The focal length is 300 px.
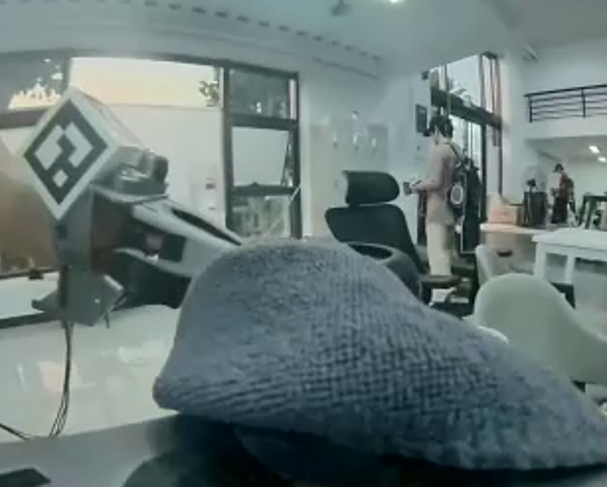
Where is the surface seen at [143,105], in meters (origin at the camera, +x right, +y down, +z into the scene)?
(-1.702, -1.428, 2.821)

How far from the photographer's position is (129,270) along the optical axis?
0.21 meters

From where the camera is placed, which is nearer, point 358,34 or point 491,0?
point 491,0

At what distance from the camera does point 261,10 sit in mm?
2646

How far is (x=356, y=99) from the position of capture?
3.84m

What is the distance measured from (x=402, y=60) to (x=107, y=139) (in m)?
4.45

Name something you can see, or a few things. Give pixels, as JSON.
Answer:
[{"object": "cloth", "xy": [360, 361]}]

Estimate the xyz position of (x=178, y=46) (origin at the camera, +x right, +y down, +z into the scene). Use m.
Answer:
(-1.367, -2.087, 2.771)

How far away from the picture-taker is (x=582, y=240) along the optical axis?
3.859 feet

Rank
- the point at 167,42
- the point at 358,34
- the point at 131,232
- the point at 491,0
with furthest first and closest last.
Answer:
the point at 358,34
the point at 167,42
the point at 491,0
the point at 131,232

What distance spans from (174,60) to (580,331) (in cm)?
377.1

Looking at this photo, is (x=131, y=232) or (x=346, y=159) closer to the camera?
(x=131, y=232)

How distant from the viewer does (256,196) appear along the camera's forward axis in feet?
12.13

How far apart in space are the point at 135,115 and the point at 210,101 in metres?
0.83

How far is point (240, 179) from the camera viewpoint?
11.671ft

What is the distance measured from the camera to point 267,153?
12.010 ft

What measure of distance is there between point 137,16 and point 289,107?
6.659 feet

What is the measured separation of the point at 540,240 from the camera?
1.28 metres
